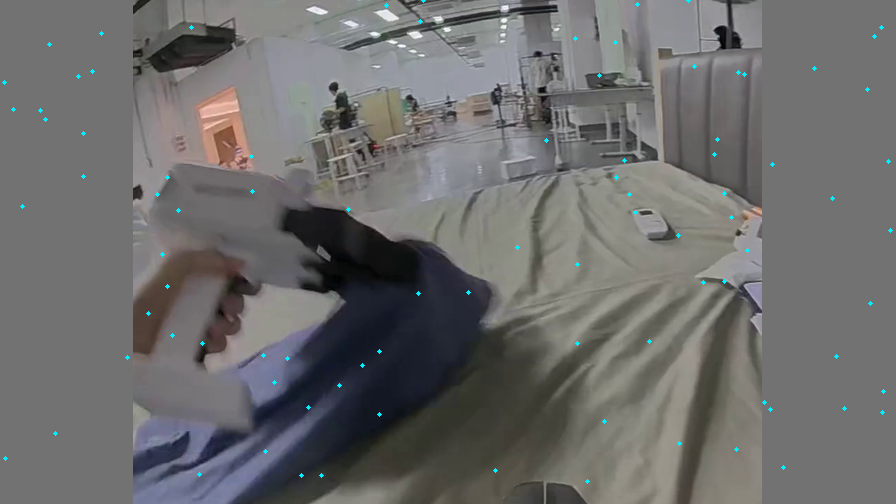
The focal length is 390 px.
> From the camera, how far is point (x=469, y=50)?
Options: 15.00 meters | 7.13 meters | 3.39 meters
7.13 meters
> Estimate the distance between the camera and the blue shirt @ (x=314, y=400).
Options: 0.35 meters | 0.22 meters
0.35 meters
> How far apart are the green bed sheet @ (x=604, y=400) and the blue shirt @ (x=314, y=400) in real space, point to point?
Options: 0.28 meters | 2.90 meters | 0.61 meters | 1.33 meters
0.28 meters
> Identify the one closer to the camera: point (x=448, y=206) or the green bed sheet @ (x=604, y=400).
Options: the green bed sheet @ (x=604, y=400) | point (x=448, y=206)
the green bed sheet @ (x=604, y=400)
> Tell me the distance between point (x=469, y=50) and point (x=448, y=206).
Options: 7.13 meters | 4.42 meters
7.13 meters
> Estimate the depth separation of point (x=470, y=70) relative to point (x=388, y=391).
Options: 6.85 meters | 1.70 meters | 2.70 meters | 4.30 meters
6.85 meters
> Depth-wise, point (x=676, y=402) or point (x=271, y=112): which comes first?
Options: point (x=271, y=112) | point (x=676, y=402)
point (x=676, y=402)
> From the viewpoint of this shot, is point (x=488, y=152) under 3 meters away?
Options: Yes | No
No
